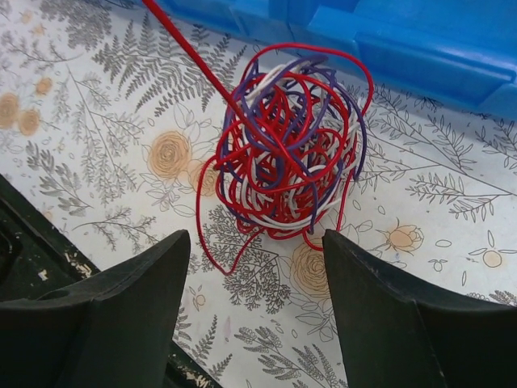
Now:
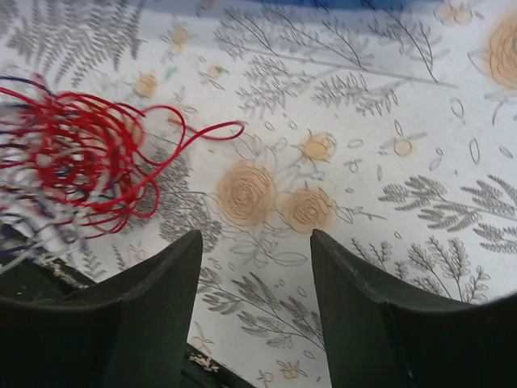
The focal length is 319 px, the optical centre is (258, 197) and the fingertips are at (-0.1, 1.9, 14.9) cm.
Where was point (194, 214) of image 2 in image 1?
[263, 273]
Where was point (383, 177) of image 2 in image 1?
[467, 283]
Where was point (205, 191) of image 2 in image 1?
[279, 252]
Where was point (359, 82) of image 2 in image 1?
[457, 184]
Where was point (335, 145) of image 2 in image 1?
[422, 240]
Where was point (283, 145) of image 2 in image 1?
[367, 227]
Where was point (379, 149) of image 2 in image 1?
[467, 255]
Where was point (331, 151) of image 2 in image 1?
[417, 245]
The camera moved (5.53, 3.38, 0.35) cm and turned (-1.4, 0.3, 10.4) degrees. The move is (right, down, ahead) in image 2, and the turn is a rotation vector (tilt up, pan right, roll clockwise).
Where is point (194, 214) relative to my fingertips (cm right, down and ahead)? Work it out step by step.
Match in image 1: (263, 273)
Lens distortion: small
Corrected for the turn = (263, 273) rotated by (1.4, -0.3, -10.4) degrees = (274, 263)
Shift in x = 274 - 194 = 80 px
Pixels from centre = 274 - 258 = 16 px
Depth = (focal length * move right - pixels from centre * move ahead) / shift = (319 * 5.53 - 16 * 0.35) / 80 = (1764.07 - 5.6) / 80 = 1758.47 / 80 = 22.0 cm
Right of the camera = (x - centre x) * depth / focal length = (194 - 258) * 22.0 / 319 = -4.4 cm
Down from the camera = (y - centre y) * depth / focal length = (214 - 197) * 22.0 / 319 = 1.2 cm
From the fingertips = (right, down, depth) - fingertips = (-4.4, 1.2, 22.0) - (-0.1, 1.9, 14.9) = (-4.3, -0.7, 7.1) cm
Between the fingers? no
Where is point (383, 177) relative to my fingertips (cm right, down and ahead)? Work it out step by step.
Match in image 1: (467, 283)
Lens distortion: small
Corrected for the turn = (467, 283) rotated by (1.4, -0.3, -10.4) degrees = (475, 236)
Shift in x = 475 - 383 = 92 px
Pixels from centre = 475 - 258 = 217 px
Depth = (focal length * move right - pixels from centre * move ahead) / shift = (319 * 5.53 - 217 * 0.35) / 92 = (1764.07 - 75.95) / 92 = 1688.12 / 92 = 18.3 cm
Right of the camera = (x - centre x) * depth / focal length = (383 - 258) * 18.3 / 319 = 7.2 cm
Down from the camera = (y - centre y) * depth / focal length = (177 - 197) * 18.3 / 319 = -1.1 cm
From the fingertips = (right, down, depth) - fingertips = (7.2, -1.1, 18.3) - (-0.1, 1.9, 14.9) = (7.3, -3.0, 3.4) cm
Between the fingers? no
